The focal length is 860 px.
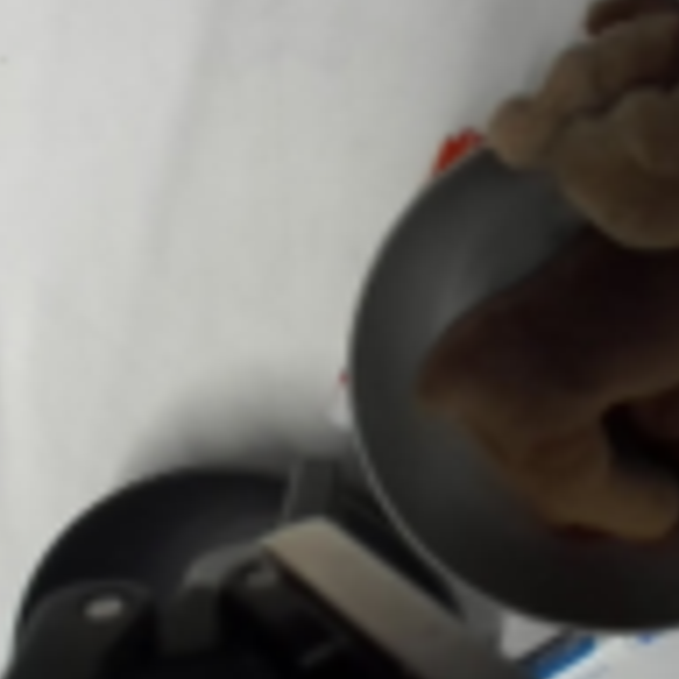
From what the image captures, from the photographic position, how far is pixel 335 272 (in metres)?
0.341

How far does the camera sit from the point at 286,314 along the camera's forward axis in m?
0.347

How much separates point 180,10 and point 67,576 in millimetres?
217

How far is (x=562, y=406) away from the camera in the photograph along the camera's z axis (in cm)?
21.3

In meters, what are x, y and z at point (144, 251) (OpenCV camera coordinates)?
(-0.078, -0.036, 0.353)

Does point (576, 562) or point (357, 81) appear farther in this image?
point (357, 81)

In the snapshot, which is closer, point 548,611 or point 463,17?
point 548,611

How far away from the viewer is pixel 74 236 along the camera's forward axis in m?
0.357

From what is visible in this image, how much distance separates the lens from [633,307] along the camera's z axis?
0.208 m

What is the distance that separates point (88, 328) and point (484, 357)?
203 millimetres

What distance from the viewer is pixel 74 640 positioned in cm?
9.7

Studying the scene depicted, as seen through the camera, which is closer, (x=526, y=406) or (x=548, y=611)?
(x=526, y=406)

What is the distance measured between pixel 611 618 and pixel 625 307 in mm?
99

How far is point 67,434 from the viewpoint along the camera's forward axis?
37.3 centimetres

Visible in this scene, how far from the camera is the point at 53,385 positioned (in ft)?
1.214

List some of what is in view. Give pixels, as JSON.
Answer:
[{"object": "deer", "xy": [668, 251]}]

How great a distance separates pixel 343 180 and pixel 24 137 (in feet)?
0.424

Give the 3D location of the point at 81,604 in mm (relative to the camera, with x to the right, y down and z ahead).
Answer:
(-31, 32, 104)
